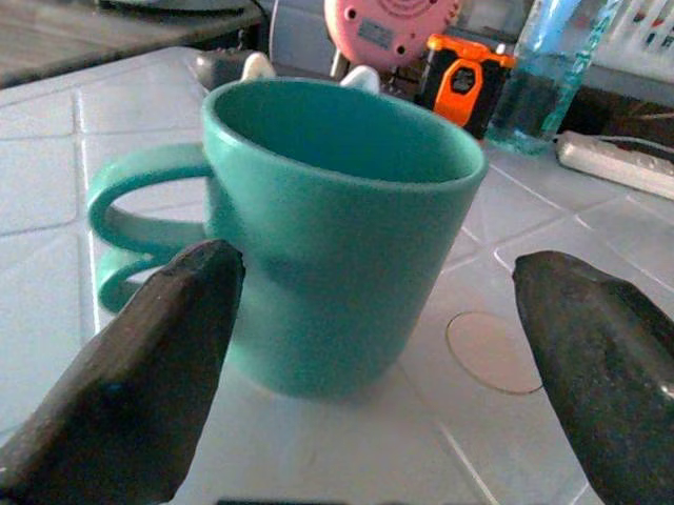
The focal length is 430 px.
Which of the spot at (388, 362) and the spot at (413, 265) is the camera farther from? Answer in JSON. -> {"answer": "spot at (388, 362)"}
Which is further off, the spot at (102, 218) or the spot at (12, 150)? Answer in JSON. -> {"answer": "spot at (12, 150)"}
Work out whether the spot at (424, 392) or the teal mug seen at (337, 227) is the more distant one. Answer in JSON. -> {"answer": "spot at (424, 392)"}
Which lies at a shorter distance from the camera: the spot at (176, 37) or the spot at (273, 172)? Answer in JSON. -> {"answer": "spot at (273, 172)"}
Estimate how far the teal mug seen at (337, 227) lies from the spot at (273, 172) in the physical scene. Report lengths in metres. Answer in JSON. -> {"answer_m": 0.019}
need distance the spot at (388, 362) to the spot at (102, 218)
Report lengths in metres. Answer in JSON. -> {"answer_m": 0.101}
